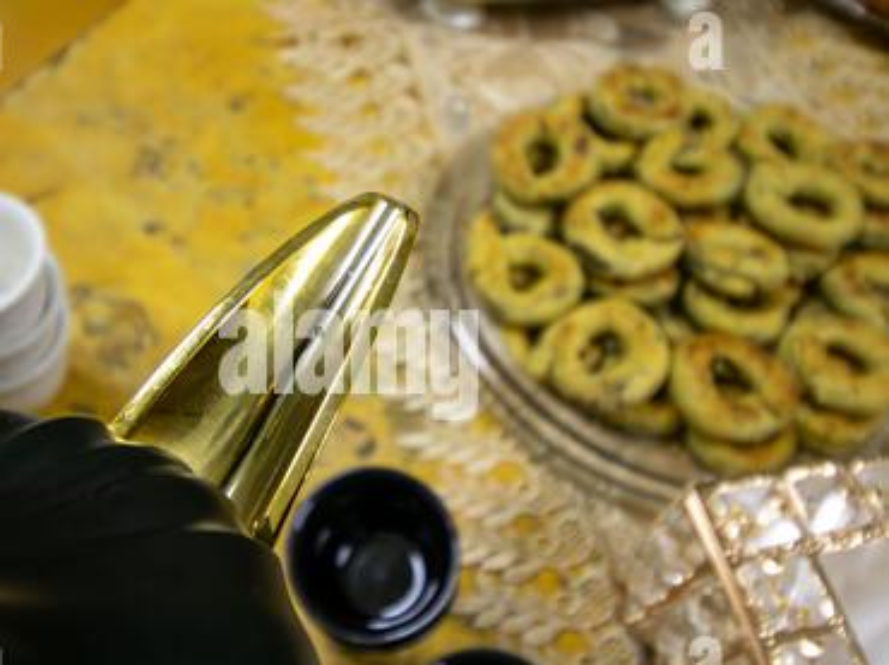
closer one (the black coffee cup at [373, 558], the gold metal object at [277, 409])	The gold metal object.
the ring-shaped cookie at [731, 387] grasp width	5.1 cm.
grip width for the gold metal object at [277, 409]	3.4 cm.
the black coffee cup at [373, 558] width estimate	6.3 cm.
